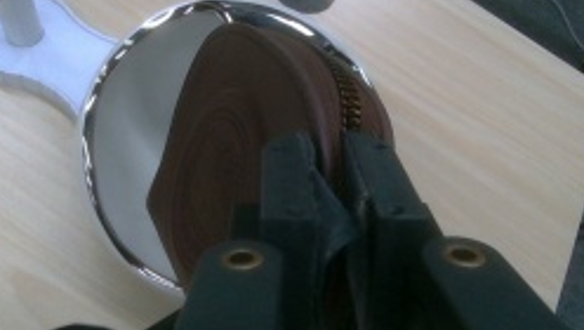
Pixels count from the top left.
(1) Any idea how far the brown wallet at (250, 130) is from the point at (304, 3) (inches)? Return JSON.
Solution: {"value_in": 9.2}
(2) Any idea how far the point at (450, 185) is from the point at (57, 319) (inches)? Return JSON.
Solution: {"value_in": 9.7}
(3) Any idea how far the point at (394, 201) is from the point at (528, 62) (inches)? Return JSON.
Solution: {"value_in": 14.7}
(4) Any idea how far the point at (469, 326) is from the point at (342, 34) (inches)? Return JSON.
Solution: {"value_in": 12.8}
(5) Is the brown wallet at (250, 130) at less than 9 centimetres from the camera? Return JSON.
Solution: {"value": false}
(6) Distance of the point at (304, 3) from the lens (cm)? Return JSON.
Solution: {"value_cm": 36.2}
